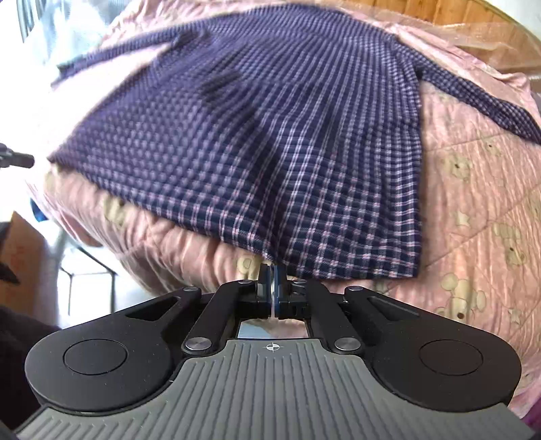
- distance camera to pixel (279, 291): 10.3 cm
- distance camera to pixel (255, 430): 3.5 cm
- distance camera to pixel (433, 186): 25.9 cm
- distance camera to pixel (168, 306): 8.1 cm
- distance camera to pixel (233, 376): 4.8 cm
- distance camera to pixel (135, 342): 5.6 cm
